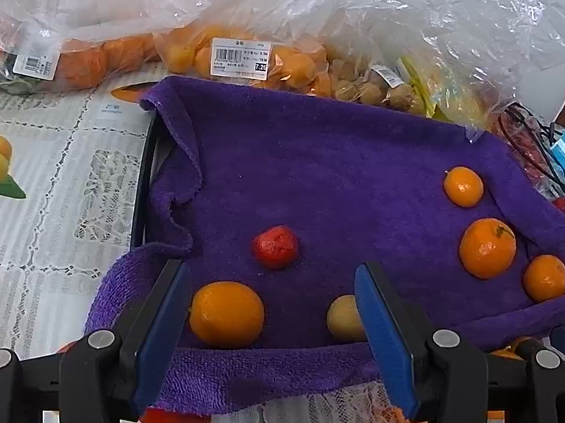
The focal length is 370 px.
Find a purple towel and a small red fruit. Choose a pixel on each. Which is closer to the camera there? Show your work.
Purple towel: at (354, 176), depth ≈ 27.8 cm
Small red fruit: at (274, 246), depth ≈ 18.8 cm
Comparison: 18.8 < 27.8
Closer to the camera: small red fruit
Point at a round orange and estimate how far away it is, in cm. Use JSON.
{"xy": [488, 243], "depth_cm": 21.5}
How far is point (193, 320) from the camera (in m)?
0.15
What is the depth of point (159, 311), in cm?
8.6
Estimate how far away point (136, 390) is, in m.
0.07
